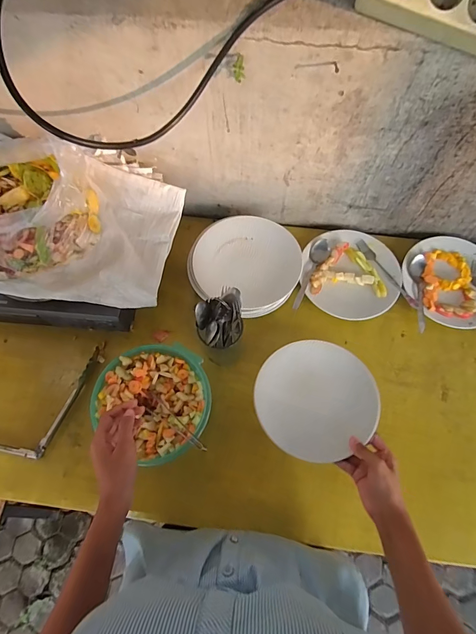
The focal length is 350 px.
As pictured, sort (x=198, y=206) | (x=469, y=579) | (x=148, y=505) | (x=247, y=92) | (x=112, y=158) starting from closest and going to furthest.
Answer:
(x=247, y=92), (x=148, y=505), (x=112, y=158), (x=198, y=206), (x=469, y=579)

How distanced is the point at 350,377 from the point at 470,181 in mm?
405

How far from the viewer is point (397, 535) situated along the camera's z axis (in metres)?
0.444

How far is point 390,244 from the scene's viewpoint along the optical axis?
76.4 centimetres

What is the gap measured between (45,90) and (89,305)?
1.097 ft

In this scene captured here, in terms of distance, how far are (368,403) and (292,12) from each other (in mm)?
544

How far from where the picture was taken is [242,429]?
625mm

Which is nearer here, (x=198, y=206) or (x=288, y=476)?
(x=288, y=476)

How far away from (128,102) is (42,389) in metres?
0.521

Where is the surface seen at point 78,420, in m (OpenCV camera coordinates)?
(-0.286, 0.187, 0.629)

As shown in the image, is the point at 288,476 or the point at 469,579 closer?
the point at 288,476

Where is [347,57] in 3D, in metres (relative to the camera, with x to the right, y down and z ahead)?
(0.139, -0.329, 0.443)

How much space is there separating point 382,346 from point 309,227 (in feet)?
0.997

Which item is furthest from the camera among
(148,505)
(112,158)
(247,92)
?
(112,158)

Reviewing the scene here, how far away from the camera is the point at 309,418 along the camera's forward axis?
1.877 feet

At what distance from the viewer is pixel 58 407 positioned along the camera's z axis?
636 millimetres

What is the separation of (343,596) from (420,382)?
37.8 centimetres

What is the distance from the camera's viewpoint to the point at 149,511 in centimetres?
56.0

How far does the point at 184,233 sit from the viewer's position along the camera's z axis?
0.766 meters

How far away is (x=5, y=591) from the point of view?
1.189 meters

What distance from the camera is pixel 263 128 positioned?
1.842 ft

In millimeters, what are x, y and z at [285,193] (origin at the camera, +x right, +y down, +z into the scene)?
(95, -248, 698)

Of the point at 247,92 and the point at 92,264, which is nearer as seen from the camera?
the point at 247,92
